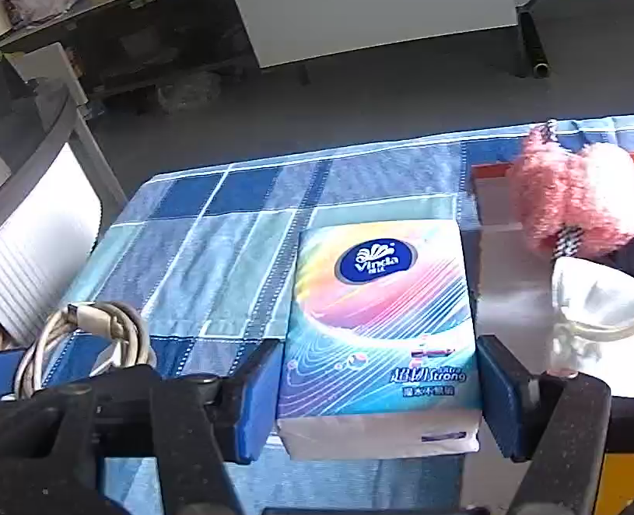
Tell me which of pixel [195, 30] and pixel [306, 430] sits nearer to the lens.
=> Pixel [306, 430].
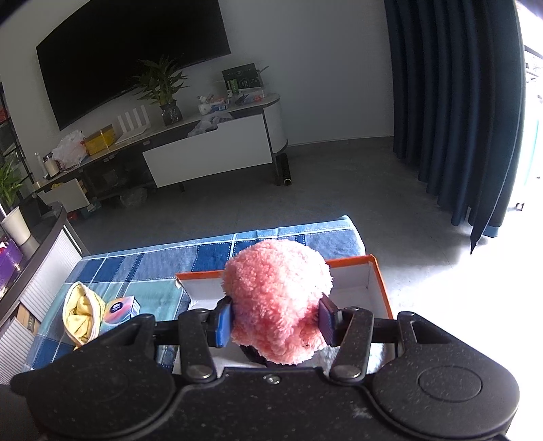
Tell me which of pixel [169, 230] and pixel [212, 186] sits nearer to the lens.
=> Pixel [169, 230].
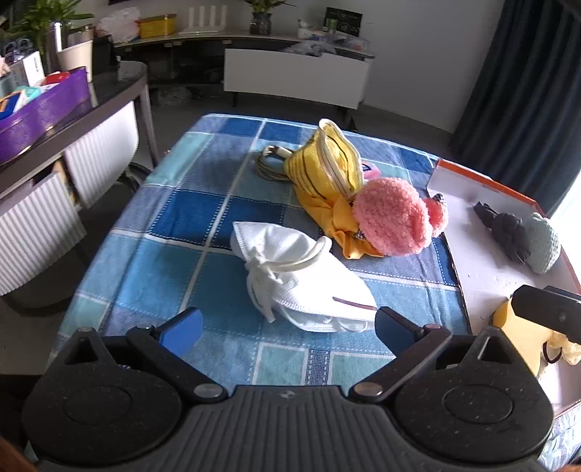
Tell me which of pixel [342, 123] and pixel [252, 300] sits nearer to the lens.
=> Pixel [252, 300].
